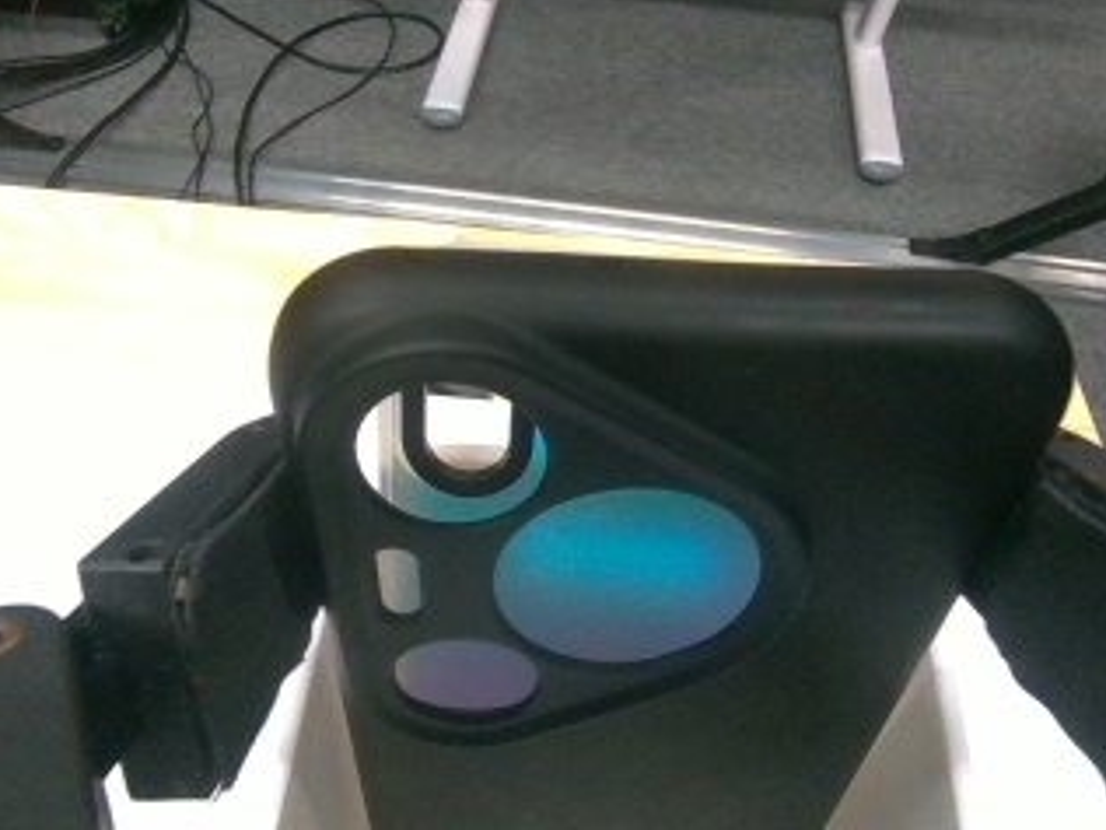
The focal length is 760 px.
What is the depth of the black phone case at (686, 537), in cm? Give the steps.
True span ≈ 7.2 cm
Edge pixels: (316, 537), (992, 537)
Span in the image = 992 − 316 = 676 px
Distance from the camera = focal length × true span / span in the image = 760 × 7.2 / 676 = 8.1 cm
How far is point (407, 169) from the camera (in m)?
1.23
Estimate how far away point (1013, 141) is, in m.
1.37
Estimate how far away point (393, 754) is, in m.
0.10
